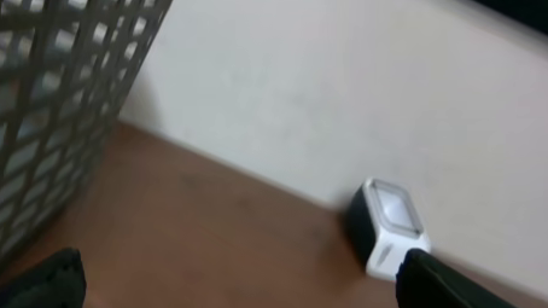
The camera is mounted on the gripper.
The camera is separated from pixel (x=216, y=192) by 21.8 inches.
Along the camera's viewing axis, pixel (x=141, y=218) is 16.9 inches out.
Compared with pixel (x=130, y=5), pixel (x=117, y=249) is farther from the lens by 5.6 inches.
